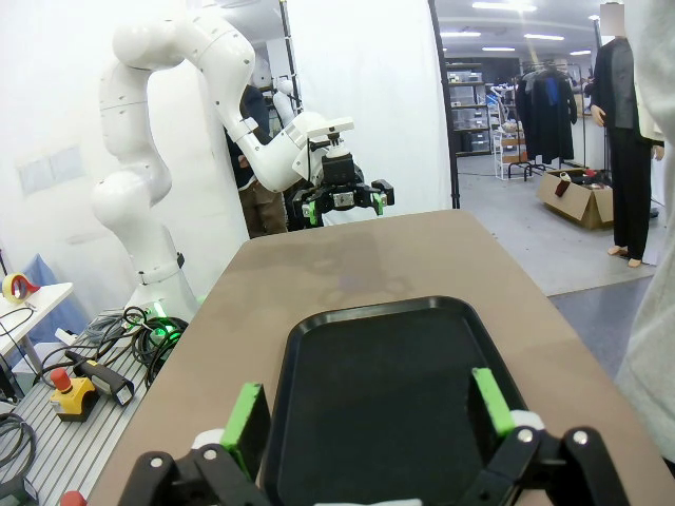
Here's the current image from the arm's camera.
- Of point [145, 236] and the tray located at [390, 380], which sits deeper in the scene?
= point [145, 236]
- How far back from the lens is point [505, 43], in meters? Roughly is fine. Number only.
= 4.7
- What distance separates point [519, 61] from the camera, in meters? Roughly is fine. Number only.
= 4.8
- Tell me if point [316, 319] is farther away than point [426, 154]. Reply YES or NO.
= NO.
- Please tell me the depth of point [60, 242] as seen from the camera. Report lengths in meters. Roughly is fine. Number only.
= 2.0
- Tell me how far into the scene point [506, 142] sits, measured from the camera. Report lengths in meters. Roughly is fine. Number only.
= 4.3
